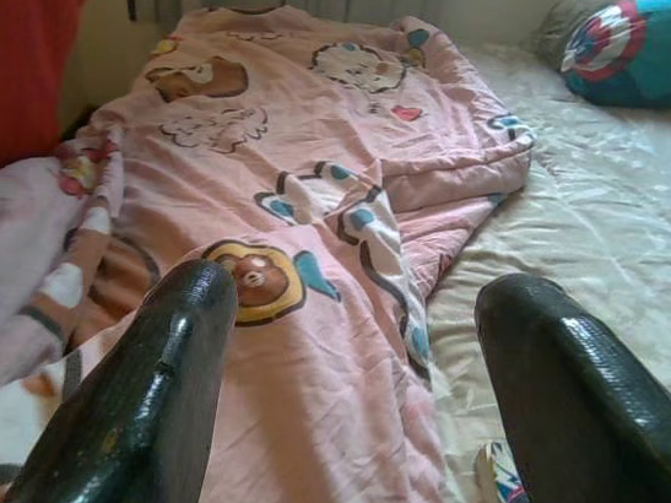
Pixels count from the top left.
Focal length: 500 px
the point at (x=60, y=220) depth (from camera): 43 centimeters
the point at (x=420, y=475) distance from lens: 31 centimeters
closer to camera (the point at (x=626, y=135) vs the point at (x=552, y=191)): The point at (x=552, y=191)
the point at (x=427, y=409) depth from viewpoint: 36 centimeters
